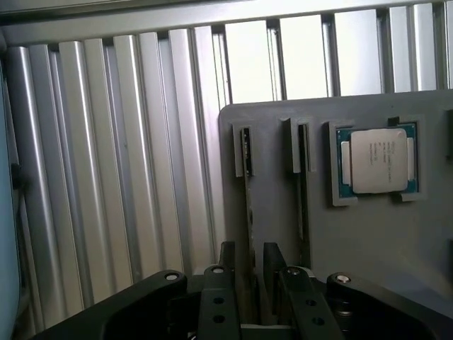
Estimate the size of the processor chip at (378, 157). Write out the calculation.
Real size ~ 4.2 cm
Endpoints: (377, 129), (381, 192)
Size in pixels = sqrt((381 - 377)**2 + (192 - 129)**2) = 63 px
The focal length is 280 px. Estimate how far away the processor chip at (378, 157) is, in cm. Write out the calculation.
Depth = focal length * real size / size in pixels = 280 * 4.2 / 63 = 18.7 cm
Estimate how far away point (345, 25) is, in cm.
20.1
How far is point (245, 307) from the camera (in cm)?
20.4
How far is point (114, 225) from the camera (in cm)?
21.1
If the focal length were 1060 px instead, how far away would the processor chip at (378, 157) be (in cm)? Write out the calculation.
Depth = focal length * real size / size in pixels = 1060 * 4.2 / 63 = 70.7 cm
